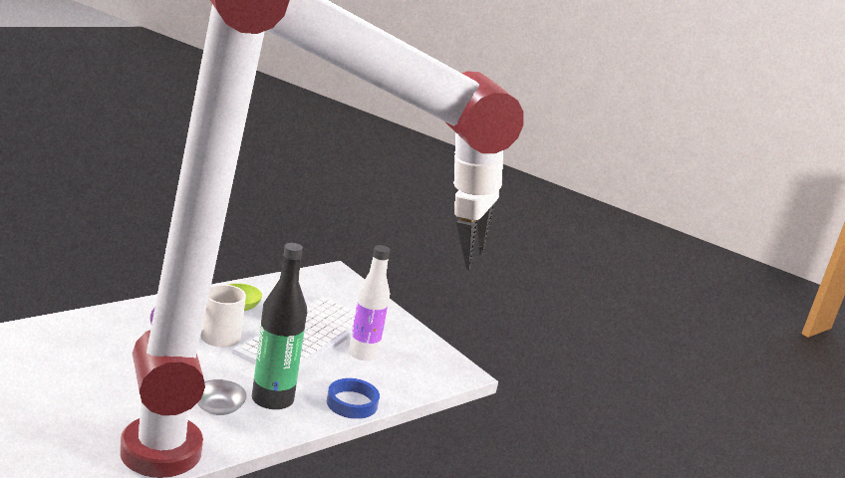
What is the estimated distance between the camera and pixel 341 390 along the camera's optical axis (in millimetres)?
1826

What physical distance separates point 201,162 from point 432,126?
3996 mm

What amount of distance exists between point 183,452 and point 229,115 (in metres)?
0.550

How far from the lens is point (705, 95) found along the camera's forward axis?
4462 millimetres

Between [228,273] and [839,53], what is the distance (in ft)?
8.661

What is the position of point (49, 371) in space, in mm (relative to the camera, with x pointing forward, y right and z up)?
(1726, -648, -231)

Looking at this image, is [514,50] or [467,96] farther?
[514,50]

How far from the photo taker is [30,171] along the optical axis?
4005mm

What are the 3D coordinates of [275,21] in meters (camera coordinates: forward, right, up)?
(1.280, -0.189, 0.280)

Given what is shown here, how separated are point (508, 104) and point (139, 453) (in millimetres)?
770

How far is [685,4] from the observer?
173.59 inches

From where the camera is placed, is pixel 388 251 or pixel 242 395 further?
pixel 388 251

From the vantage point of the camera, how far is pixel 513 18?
4882 mm

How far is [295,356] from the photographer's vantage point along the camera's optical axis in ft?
5.620

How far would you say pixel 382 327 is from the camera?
1.927 metres

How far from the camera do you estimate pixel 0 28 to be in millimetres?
5727
